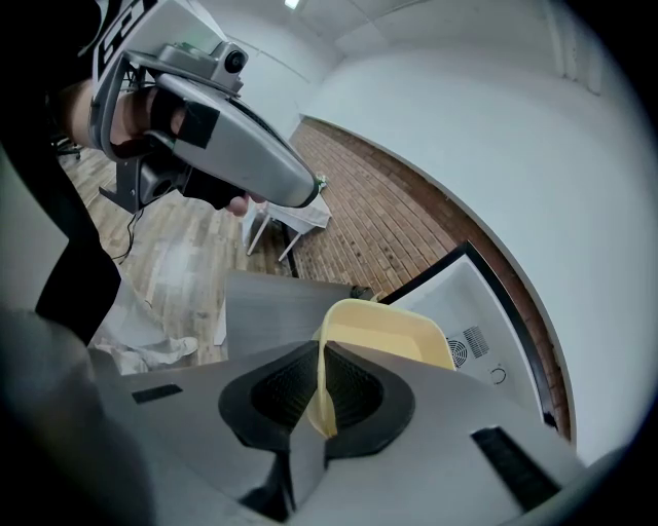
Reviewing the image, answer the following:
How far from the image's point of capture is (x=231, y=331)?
0.34 metres

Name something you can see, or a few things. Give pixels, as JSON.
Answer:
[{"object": "container", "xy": [387, 345]}]

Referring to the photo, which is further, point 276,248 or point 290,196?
point 276,248

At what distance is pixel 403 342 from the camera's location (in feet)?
0.52

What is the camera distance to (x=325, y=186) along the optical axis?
149.9 centimetres

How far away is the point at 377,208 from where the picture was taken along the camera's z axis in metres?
1.02

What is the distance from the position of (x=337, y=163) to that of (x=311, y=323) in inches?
60.52

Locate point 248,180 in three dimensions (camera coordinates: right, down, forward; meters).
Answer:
(-0.039, -0.041, 0.068)

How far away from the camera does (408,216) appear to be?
857mm

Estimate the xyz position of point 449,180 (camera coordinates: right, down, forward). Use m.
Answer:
(0.596, -0.399, 0.585)

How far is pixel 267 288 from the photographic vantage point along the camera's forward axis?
48.2 centimetres

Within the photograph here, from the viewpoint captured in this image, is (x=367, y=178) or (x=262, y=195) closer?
(x=262, y=195)

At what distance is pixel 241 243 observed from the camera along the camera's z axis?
1411 mm

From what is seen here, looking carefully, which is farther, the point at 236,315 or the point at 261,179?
the point at 236,315

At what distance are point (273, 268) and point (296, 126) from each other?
10.559 feet

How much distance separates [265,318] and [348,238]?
0.90 meters

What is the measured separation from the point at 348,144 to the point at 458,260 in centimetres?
165.1

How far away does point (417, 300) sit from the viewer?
13.84 inches
